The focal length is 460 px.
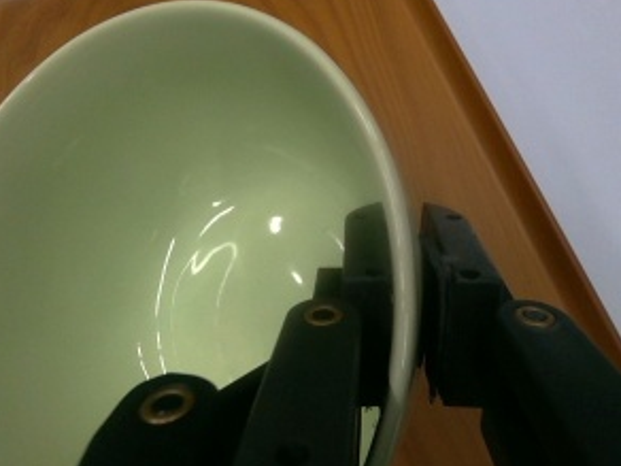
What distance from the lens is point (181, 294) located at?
0.568 feet

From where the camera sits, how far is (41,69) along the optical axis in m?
0.12

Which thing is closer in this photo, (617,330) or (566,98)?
(617,330)

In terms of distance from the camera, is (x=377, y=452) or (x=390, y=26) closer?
(x=377, y=452)

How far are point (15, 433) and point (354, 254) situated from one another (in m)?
0.11

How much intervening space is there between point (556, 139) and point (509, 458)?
6.84 inches

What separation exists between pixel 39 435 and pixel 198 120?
0.10 metres

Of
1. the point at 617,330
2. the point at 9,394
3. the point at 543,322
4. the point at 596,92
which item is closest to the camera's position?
the point at 543,322

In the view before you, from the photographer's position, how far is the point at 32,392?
0.14 meters

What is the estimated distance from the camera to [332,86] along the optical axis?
0.319 feet

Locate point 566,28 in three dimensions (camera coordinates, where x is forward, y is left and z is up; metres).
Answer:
(0.219, -0.129, 0.103)

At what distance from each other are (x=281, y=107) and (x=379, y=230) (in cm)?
6.0

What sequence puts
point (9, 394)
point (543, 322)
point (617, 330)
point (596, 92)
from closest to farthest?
point (543, 322) → point (9, 394) → point (617, 330) → point (596, 92)

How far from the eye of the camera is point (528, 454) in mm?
59

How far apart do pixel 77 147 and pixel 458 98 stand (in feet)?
0.51

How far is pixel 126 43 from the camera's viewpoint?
12.2 cm

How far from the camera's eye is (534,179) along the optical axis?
0.632ft

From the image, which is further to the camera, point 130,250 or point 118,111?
point 130,250

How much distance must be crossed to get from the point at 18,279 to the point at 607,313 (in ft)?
0.65

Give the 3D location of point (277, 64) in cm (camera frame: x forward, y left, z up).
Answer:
(11.5, 0.8, 4.2)

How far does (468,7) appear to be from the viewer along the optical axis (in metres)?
0.23

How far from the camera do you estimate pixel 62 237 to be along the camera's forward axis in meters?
0.16

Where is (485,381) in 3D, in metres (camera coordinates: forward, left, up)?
(0.074, -0.029, -0.024)
